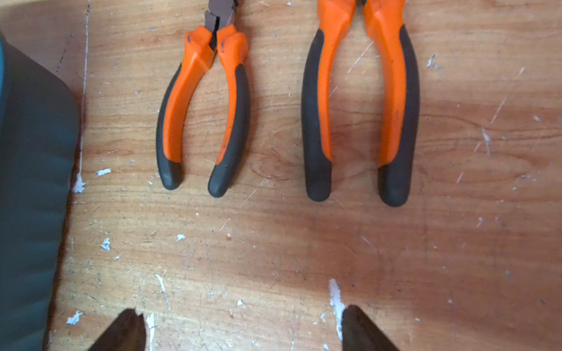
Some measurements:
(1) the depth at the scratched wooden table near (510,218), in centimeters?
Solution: Close to 15.0 centimeters.
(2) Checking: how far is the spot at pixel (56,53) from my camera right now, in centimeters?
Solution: Its depth is about 19.8 centimeters.
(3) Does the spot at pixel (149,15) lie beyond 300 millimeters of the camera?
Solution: no
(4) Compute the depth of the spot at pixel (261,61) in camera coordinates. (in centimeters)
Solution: Maybe 17.6 centimeters.
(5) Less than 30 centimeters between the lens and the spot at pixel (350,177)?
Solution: yes
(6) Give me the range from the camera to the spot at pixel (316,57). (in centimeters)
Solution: It's about 15.4 centimeters away.
